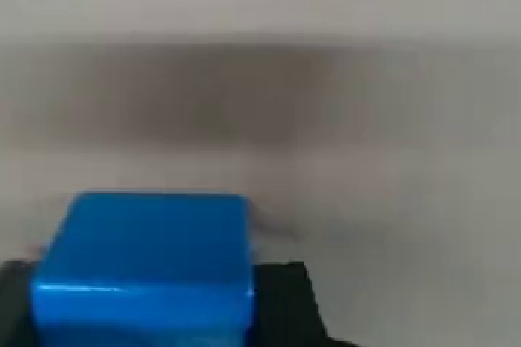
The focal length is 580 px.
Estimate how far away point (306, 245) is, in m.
0.17
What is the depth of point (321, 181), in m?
0.17
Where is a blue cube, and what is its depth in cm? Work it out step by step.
Location: (144, 313)
Opposite edges: (36, 324), (250, 324)
Apparent span = 250 - 36 = 214 px
Actual span ≈ 4.5 cm
Distance = focal length × actual span / apparent span = 580 × 4.5 / 214 = 12.2 cm
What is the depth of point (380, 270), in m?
0.17
